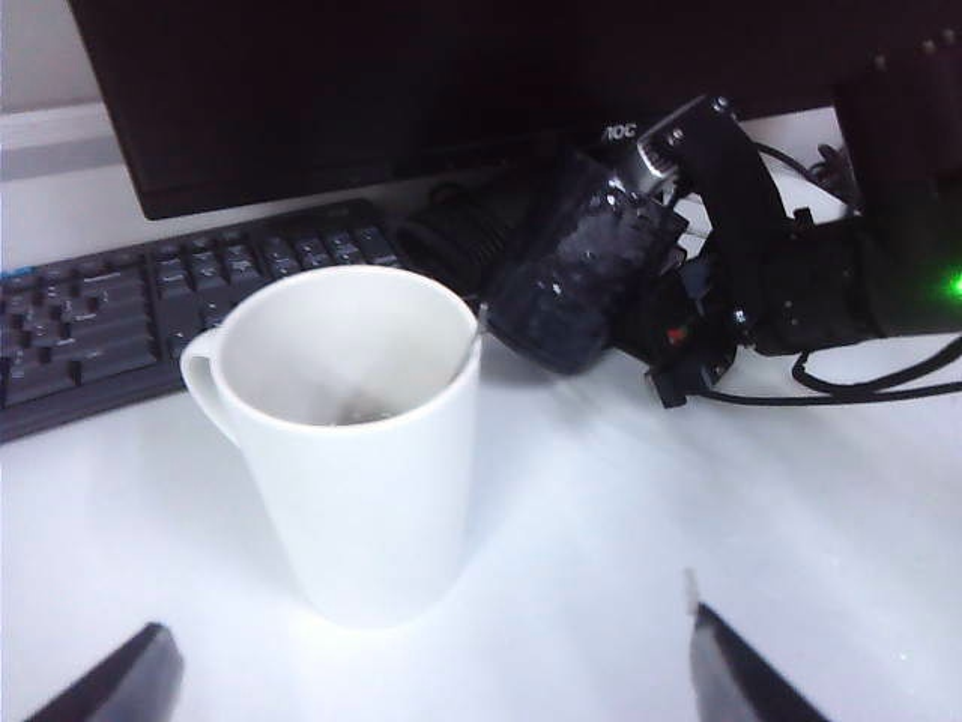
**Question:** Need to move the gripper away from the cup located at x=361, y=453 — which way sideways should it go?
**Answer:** right

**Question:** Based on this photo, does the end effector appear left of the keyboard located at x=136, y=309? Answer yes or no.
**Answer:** no

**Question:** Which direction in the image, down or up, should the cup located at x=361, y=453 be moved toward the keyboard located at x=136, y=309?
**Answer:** up

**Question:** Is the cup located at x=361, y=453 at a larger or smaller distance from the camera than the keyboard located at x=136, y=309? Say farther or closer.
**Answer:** closer

